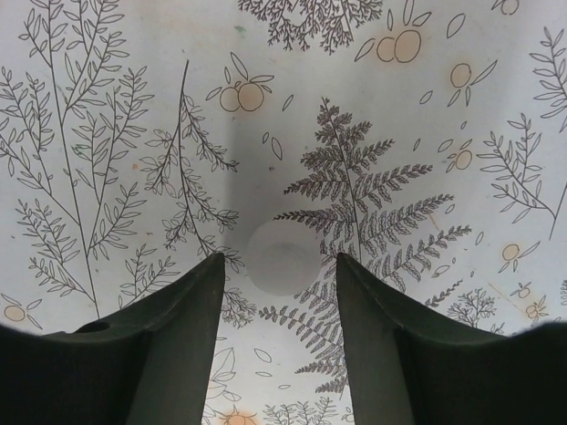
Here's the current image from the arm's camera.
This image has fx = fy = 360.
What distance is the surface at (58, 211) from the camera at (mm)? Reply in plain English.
About 147mm.
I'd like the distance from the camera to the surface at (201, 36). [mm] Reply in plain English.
That's 124mm.
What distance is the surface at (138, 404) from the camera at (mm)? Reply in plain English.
About 64mm from the camera.
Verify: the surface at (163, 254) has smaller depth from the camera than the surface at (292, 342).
Yes
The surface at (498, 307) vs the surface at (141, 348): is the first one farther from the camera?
Yes
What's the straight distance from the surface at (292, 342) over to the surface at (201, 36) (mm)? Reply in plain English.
It's about 145mm.
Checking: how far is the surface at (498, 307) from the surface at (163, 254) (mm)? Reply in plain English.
Somewhere around 168mm.
